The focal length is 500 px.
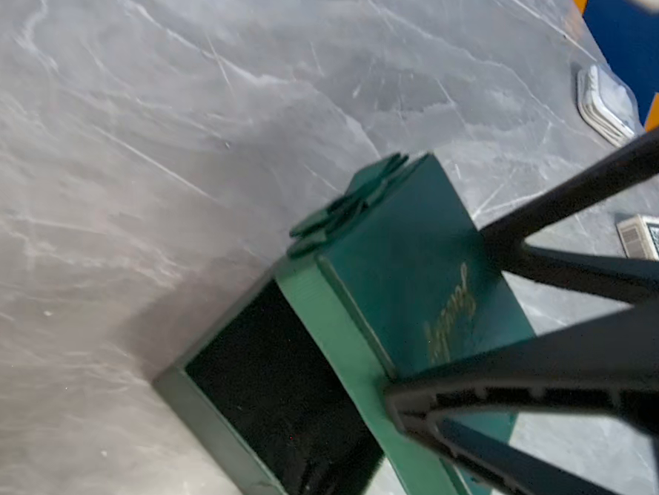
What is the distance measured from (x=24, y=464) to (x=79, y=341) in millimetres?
43

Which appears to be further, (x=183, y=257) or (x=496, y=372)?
(x=183, y=257)

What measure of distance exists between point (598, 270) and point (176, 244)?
0.532ft

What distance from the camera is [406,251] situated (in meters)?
0.165

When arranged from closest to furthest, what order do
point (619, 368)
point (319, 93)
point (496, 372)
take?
1. point (619, 368)
2. point (496, 372)
3. point (319, 93)

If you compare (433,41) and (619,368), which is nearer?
(619,368)

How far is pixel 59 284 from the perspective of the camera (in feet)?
0.582

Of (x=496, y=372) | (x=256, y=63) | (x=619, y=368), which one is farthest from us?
(x=256, y=63)

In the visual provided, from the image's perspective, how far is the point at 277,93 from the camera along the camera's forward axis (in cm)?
27.8

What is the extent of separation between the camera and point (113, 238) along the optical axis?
196 millimetres

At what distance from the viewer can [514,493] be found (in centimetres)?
12.9

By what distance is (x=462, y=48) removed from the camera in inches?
16.04

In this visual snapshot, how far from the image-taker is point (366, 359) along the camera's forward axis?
144 millimetres

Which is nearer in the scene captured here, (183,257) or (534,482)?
(534,482)

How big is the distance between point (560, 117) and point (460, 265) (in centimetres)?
32.8

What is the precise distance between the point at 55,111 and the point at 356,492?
192mm

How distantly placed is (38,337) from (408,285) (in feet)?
0.429

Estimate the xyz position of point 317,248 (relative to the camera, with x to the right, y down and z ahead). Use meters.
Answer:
(-0.004, 0.000, 0.144)

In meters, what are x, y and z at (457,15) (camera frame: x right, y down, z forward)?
(0.097, -0.171, 0.420)

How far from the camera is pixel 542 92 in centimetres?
45.7

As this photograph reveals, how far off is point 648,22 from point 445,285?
21.95 inches

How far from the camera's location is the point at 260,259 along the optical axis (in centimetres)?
23.5

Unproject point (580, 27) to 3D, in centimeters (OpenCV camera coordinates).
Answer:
(24.6, -20.5, 55.1)
